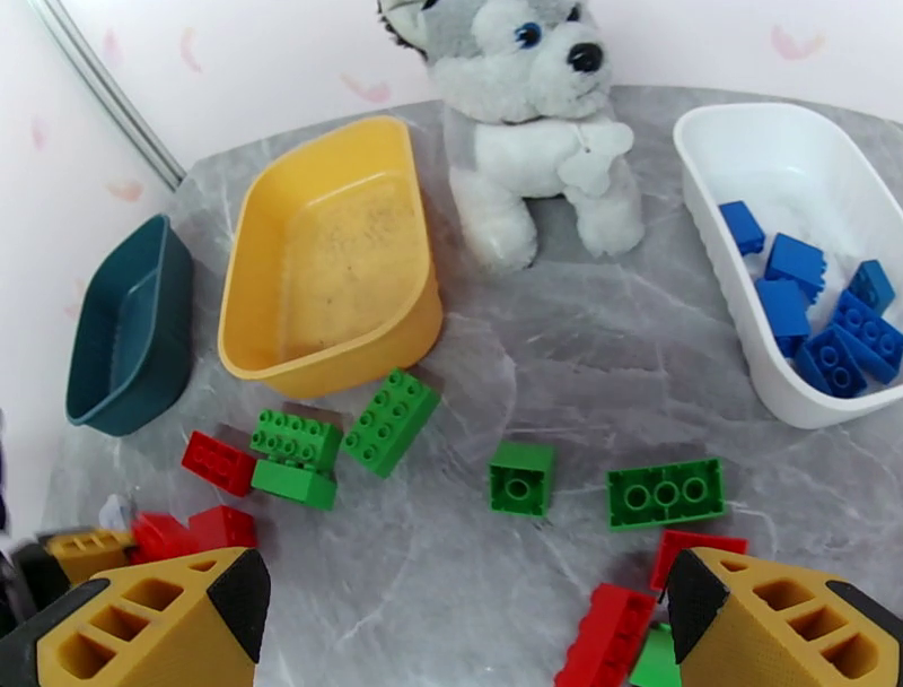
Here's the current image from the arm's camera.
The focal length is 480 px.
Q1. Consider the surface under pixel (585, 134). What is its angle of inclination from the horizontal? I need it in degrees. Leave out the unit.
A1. 64

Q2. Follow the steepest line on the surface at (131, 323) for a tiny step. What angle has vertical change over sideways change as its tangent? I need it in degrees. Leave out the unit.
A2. 3

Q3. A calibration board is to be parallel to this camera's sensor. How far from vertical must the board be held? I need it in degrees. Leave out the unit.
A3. 56

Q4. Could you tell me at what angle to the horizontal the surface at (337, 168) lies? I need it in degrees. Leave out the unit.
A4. 80

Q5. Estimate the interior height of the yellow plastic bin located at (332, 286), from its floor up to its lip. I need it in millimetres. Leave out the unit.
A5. 61

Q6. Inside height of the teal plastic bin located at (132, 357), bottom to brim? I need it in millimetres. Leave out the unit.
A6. 64

